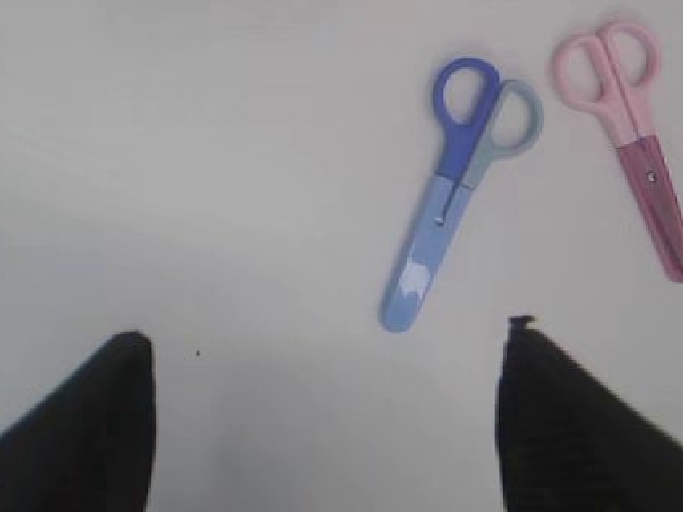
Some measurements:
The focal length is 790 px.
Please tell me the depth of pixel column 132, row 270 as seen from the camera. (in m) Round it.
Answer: Roughly 0.31m.
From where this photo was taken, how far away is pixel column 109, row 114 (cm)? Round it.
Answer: Roughly 31cm.
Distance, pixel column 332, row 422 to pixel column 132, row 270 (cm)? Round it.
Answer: Roughly 10cm.
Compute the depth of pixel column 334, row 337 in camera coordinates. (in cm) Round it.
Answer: Roughly 33cm.
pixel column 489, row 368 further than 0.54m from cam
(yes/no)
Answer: No.
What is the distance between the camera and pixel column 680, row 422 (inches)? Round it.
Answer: Roughly 15in.
